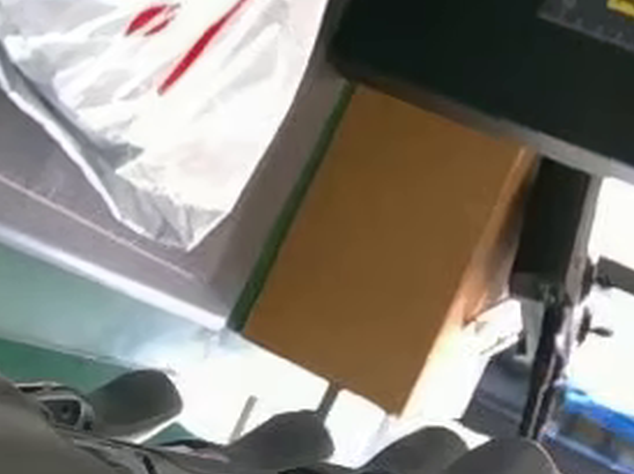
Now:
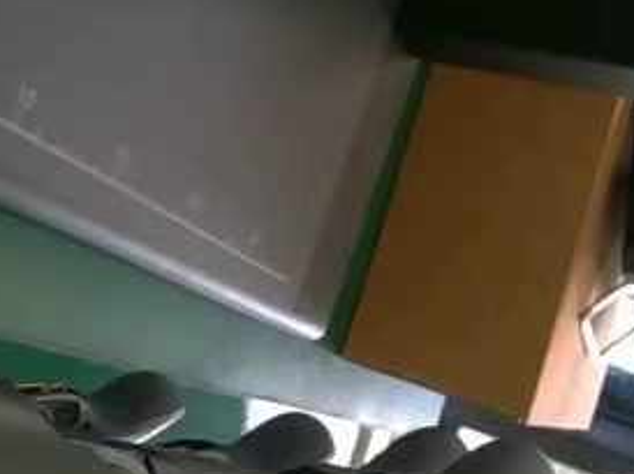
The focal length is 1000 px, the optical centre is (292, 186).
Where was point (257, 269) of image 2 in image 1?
[167, 268]
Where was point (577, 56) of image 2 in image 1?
[489, 109]
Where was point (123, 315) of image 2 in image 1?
[41, 301]
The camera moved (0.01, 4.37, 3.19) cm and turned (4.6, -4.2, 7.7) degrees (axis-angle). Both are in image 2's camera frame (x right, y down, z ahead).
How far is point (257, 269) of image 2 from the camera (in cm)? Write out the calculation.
Match in image 1: (167, 268)
Lens distortion: small
Without the rotation = (167, 268) rotated by (-4.6, 4.2, -7.7) degrees = (257, 360)
Disparity in y = 360 - 269 = 91 px
Pixels from centre = 360 - 186 = 174 px
Depth = (focal length · move down - pixels from centre · move ahead) / disparity = (1000 · 4.37 - 174 · 3.19) / 91 = (4370 - 555.06) / 91 = 3814.94 / 91 = 41.9 cm
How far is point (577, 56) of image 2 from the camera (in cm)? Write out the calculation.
Match in image 1: (489, 109)
Lens distortion: small
Without the rotation = (489, 109) rotated by (-4.6, 4.2, -7.7) degrees = (558, 158)
Disparity in y = 158 - 56 = 102 px
Pixels from centre = 158 - 186 = -28 px
Depth = (focal length · move down - pixels from centre · move ahead) / disparity = (1000 · 4.37 - (-28) · 3.19) / 102 = (4370 - (-89.32)) / 102 = 4459.32 / 102 = 43.7 cm
